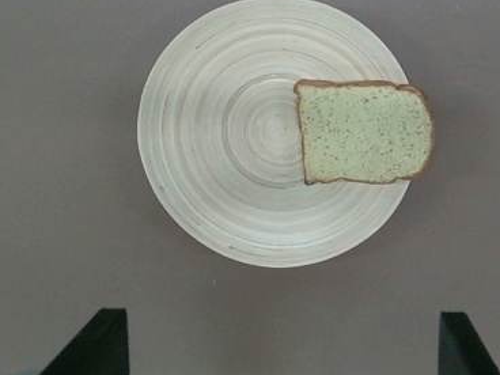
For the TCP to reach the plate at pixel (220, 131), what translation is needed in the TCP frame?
Left by 100 mm, up by 16 mm and forward by 423 mm
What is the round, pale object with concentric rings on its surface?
It is a plate.
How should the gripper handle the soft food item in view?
It should grasp the slice of bread gently by its edges so as not to crush or tear it.
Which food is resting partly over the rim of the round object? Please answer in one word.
Bread
